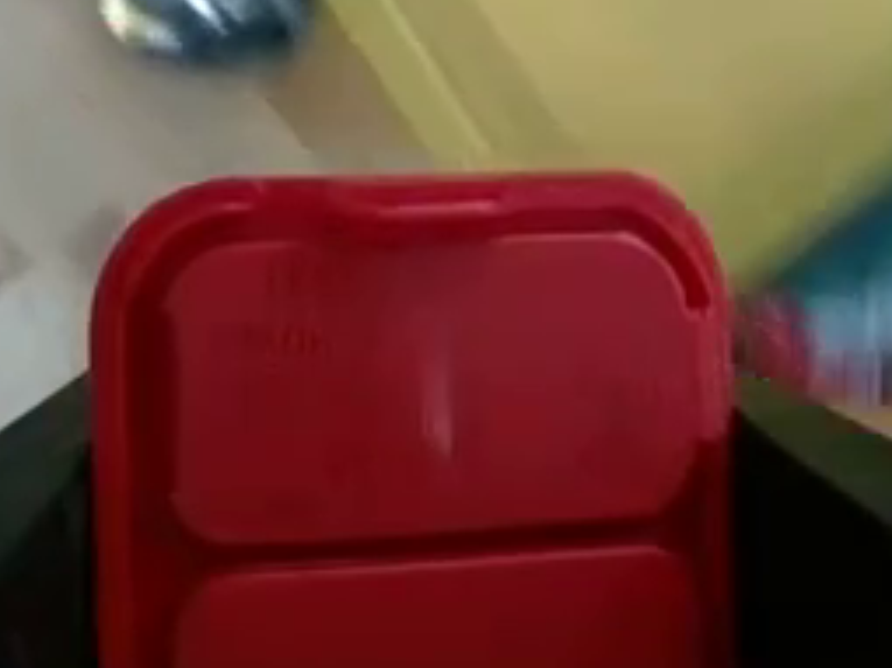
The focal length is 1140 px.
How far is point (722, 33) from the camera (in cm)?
30.2
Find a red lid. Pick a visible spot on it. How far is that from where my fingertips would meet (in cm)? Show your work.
Where the fingertips would meet: pixel (427, 413), depth ≈ 10.9 cm
Red lid: pixel (411, 365), depth ≈ 7.9 cm
Ahead = object depth - fingertip depth = 7.9 - 10.9 = -3.0 cm
Right of the fingertips ≈ -0.4 cm
Down from the fingertips ≈ -0.8 cm
Straight-line distance = √(ahead² + right² + down²) = √((-3.0)² + (-0.4)² + (-0.8)²) = 3.1 cm
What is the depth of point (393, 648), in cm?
7.6
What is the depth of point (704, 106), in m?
0.299
